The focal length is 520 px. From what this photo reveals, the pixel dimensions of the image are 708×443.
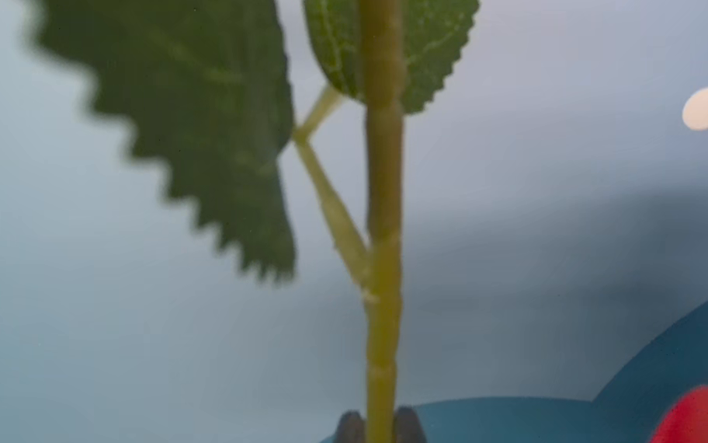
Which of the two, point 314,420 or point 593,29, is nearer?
point 593,29

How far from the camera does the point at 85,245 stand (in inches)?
11.86

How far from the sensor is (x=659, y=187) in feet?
1.020

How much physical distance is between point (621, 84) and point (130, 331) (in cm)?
31.8

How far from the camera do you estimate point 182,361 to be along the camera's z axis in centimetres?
35.2

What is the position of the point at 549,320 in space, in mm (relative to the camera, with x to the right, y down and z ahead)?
(131, 60, 357)

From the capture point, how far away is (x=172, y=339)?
1.122ft

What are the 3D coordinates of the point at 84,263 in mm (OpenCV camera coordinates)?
(-155, 21, 307)

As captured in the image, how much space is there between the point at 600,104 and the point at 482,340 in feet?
0.536

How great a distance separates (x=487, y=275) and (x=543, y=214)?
0.050 m

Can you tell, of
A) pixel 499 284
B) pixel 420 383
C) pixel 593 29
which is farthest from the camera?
pixel 420 383

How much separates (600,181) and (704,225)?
0.083 metres

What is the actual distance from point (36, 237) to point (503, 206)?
0.266 meters

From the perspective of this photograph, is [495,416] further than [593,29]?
Yes

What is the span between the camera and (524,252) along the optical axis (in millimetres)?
327

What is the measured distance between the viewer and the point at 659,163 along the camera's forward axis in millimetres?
303

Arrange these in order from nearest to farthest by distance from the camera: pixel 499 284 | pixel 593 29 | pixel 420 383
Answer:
1. pixel 593 29
2. pixel 499 284
3. pixel 420 383

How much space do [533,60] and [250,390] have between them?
267 millimetres

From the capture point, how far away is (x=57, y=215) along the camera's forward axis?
0.290 metres

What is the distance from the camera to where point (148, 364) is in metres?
0.351

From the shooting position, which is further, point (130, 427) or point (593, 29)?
point (130, 427)

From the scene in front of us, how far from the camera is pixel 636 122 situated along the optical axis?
28.8 centimetres

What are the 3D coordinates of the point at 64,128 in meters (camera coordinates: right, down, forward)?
(-0.147, -0.045, 0.265)
